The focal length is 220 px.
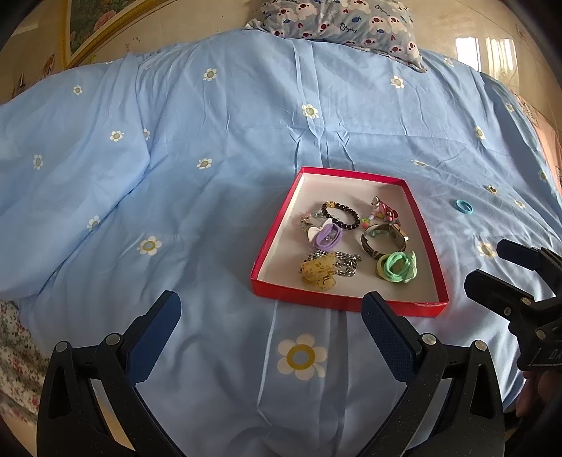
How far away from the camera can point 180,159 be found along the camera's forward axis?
0.60 meters

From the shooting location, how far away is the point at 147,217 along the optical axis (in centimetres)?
41.7

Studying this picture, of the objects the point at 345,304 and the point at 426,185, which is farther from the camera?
the point at 426,185

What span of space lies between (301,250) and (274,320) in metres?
0.10

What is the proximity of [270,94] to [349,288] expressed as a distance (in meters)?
0.53

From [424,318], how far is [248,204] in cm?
32.6

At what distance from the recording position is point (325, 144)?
52.5cm

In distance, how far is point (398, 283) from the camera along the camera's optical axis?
210mm

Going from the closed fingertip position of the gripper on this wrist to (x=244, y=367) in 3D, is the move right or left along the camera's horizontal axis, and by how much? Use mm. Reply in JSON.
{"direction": "left", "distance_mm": 25}

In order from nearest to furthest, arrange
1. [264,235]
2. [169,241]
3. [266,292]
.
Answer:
[266,292]
[264,235]
[169,241]

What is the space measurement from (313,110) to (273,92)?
0.401ft

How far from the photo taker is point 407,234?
27.0cm

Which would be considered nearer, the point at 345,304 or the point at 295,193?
the point at 345,304

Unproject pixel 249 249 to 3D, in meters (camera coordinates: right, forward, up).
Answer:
(-0.029, 0.288, -0.024)

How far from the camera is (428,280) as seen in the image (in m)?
0.20

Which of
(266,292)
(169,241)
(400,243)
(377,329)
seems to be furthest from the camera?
(169,241)

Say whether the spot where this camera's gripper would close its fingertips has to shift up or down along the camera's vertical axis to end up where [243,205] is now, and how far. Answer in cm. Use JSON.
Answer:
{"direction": "up", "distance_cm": 8.1}

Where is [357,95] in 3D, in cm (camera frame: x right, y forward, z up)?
(24.8, 49.5, 38.9)

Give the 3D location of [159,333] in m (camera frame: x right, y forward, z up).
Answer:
(-0.049, 0.078, -0.044)

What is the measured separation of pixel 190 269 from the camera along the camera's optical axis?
0.953 feet

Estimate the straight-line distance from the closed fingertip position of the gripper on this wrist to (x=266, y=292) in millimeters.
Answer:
89

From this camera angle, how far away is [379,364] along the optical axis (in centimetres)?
14.6

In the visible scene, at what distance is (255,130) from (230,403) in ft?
1.92

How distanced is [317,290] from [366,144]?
0.46m

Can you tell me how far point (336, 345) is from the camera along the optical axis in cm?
17.1

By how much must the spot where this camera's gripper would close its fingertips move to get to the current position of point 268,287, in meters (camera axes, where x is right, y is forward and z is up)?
(-0.003, 0.077, -0.019)

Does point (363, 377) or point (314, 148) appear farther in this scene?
point (314, 148)
